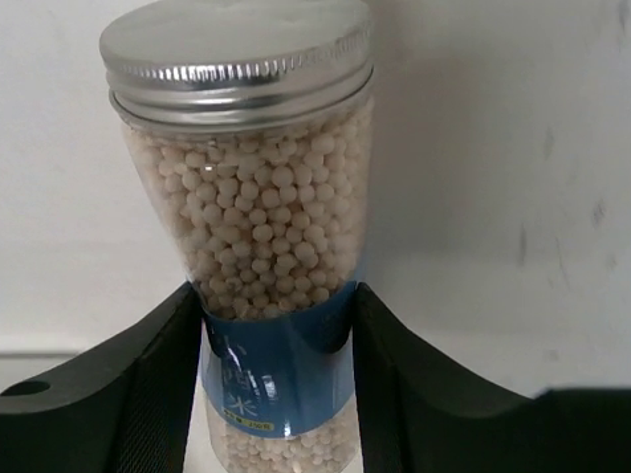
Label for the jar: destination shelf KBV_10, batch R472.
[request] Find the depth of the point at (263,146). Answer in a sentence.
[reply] I'd say 10.3 centimeters.
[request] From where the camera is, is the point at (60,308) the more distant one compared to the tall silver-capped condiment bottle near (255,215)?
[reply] yes
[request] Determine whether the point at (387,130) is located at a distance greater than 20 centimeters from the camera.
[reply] no
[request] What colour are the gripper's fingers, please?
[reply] Black
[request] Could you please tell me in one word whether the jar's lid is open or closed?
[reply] Closed
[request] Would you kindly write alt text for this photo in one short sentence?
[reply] A black gripper holds a clear jar of small pale beads with a metal lid and a blue label.
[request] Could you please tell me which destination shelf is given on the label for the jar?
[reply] KBV_10
